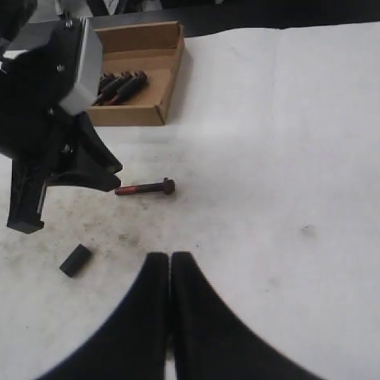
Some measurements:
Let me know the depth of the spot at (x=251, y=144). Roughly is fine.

46 centimeters

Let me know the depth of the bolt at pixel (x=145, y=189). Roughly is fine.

45 centimeters

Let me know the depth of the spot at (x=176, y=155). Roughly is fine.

48 centimeters

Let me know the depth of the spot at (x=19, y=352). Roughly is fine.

40 centimeters

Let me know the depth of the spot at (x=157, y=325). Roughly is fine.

8 centimeters

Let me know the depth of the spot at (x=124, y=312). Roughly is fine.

8 centimeters

